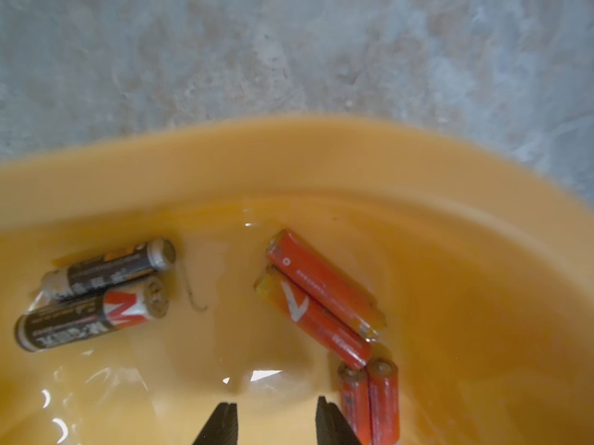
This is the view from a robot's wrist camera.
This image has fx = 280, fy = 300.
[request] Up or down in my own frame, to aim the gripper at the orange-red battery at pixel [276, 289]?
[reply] up
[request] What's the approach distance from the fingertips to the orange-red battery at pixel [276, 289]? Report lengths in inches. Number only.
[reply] 0.3
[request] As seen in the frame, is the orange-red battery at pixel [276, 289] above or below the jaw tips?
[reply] above
